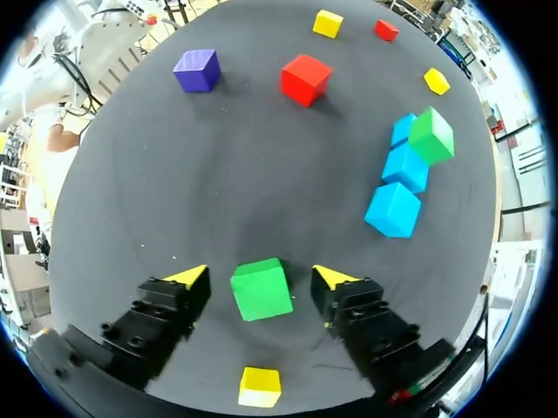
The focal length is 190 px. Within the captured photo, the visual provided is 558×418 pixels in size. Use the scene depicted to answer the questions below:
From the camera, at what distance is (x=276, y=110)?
5.42 inches

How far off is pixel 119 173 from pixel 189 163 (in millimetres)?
78

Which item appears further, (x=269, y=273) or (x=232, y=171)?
(x=232, y=171)

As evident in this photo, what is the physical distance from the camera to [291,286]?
0.123 m

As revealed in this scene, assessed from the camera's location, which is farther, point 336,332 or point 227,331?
point 227,331

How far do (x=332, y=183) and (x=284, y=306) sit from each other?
92 millimetres

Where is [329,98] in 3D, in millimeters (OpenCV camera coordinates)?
(55, -94, 140)

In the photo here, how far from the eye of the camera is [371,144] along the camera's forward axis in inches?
5.35

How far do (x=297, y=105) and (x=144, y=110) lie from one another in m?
0.150

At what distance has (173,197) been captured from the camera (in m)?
0.129

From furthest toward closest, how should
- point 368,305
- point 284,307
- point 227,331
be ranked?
point 227,331, point 284,307, point 368,305

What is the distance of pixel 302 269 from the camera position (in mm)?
125

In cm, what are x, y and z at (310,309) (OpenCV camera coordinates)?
(3.3, 8.2, 12.1)

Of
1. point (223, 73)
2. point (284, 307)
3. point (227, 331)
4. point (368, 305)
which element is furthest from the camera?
point (223, 73)

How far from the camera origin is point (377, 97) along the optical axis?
0.142m

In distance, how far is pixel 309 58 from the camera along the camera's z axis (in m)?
0.112

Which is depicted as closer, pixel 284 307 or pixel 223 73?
pixel 284 307

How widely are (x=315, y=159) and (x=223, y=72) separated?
12.2 centimetres

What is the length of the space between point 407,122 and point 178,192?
0.667 feet

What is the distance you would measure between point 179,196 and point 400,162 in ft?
0.563

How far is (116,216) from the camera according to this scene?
126 mm

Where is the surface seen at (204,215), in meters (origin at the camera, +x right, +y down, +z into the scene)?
(-0.046, 0.009, 0.128)

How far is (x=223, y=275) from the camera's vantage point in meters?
0.124
